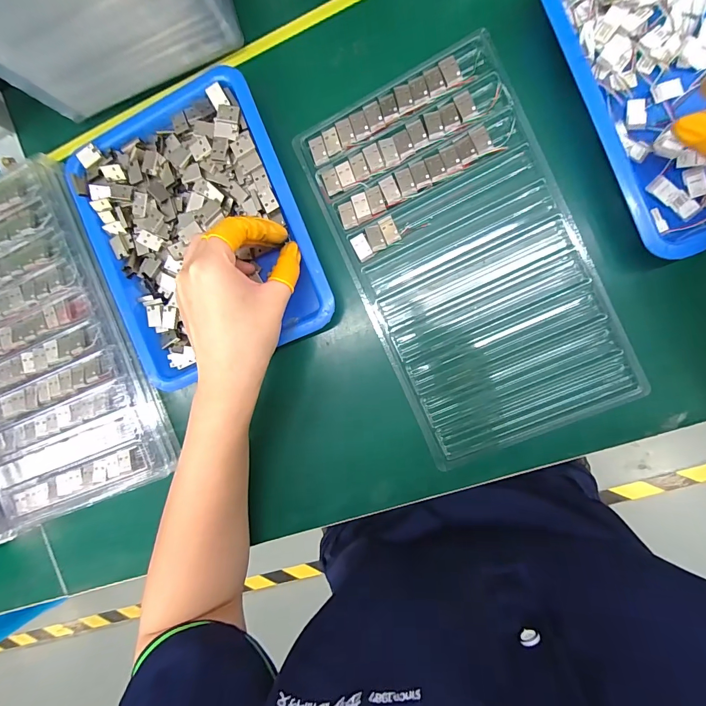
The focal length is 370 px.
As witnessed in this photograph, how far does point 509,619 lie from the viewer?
20.8 cm

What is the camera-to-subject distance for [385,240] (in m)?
0.286

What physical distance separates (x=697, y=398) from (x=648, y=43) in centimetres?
24.9

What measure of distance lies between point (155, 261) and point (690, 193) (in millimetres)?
407

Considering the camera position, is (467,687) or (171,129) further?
(171,129)

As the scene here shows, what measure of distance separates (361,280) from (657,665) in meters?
0.279

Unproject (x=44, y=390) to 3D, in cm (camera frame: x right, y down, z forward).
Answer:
(-27.3, 3.3, 32.4)

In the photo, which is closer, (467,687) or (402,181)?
(467,687)

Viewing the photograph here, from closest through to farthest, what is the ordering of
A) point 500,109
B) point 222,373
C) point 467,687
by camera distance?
point 467,687 < point 222,373 < point 500,109

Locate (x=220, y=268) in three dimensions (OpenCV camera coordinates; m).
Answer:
(-0.082, -0.053, 0.227)

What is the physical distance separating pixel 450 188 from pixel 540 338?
5.31 inches

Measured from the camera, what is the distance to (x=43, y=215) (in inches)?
12.34

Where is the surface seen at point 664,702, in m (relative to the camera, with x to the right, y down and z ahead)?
(0.136, 0.153, 0.160)

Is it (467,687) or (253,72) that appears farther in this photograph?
(253,72)

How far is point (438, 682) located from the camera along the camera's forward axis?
18.7 cm

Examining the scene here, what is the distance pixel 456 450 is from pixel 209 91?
13.36 inches

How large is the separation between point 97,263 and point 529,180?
0.355 meters

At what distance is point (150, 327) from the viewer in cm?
31.6

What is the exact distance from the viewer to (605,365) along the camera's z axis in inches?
10.67

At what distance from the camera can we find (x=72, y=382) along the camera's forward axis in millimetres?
321

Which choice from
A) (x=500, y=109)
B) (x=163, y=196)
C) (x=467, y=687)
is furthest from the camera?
(x=163, y=196)

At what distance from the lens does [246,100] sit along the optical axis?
10.97 inches

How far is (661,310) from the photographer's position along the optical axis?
11.08 inches
